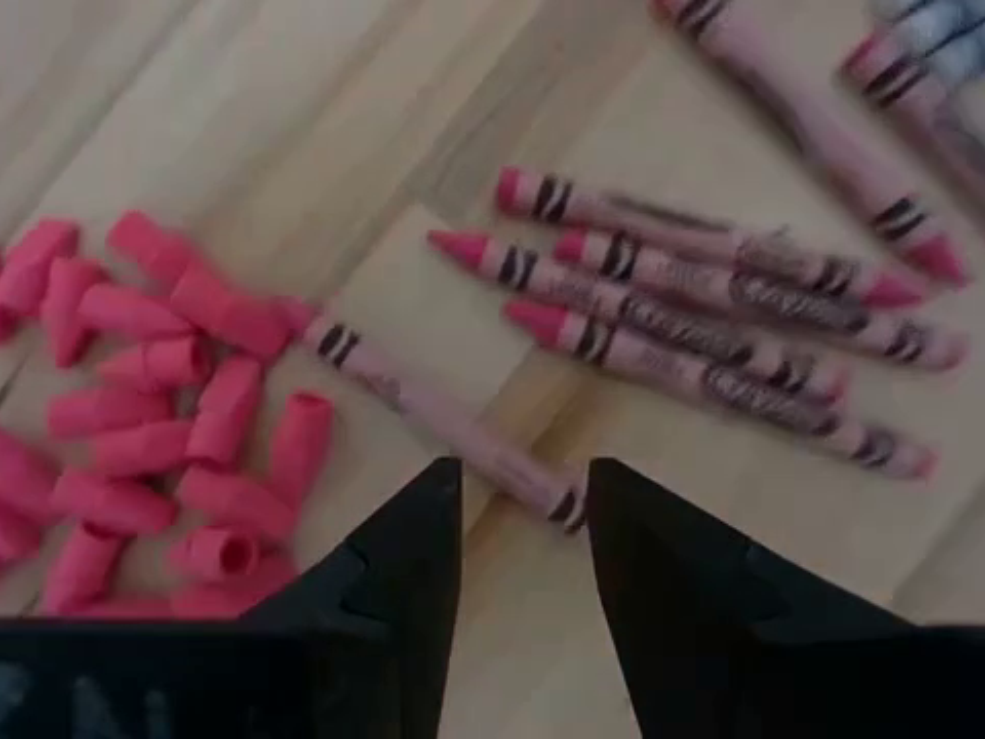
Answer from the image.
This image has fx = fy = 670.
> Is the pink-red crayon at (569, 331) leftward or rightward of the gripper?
Confirmed: right.
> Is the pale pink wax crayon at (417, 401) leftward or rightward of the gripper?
Confirmed: left.
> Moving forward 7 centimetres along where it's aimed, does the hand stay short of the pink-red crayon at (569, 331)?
Nope
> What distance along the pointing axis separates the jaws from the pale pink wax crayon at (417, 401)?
Approximately 1.5 inches.
